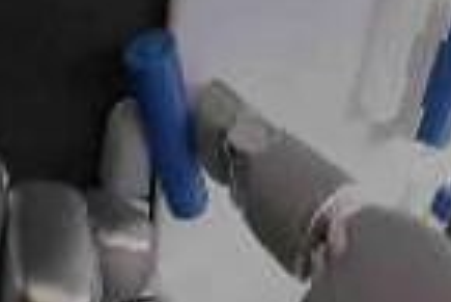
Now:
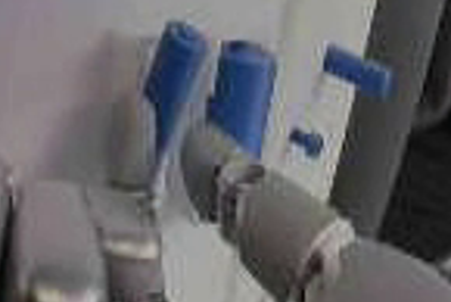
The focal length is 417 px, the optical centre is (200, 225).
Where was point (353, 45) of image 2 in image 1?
out of view
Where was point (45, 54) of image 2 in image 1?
out of view
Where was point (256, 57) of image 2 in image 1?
out of view
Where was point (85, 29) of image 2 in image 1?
out of view
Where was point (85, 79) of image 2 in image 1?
[373, 0]
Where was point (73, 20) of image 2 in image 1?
out of view
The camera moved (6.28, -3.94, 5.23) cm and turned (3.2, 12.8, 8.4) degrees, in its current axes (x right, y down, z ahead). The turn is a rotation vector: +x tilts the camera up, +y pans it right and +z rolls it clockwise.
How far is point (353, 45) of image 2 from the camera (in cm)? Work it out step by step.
In image 1: out of view, so can't triangulate
Depth ≈ 29.7 cm
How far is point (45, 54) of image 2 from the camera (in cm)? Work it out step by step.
In image 1: out of view, so can't triangulate
Depth ≈ 11.4 cm
